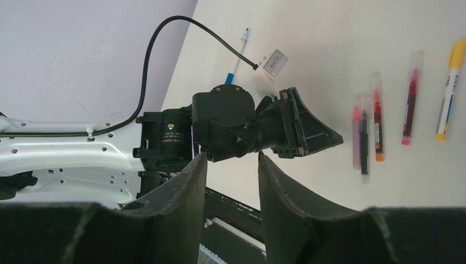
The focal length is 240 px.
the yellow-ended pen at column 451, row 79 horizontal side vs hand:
right
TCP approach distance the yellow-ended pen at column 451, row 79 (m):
0.17
